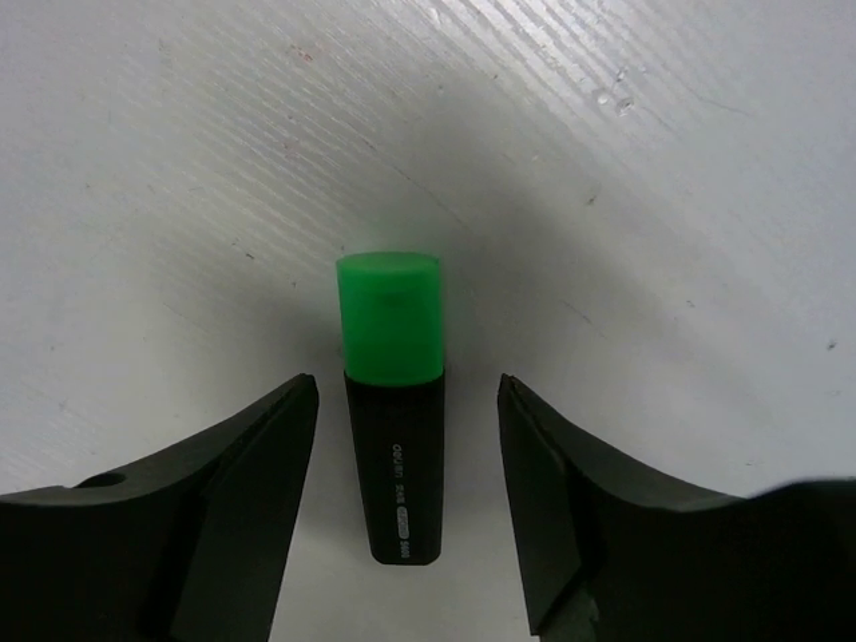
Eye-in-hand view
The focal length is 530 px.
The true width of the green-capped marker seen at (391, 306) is 2.6 centimeters.
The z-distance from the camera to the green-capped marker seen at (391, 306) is 13.1 centimeters.
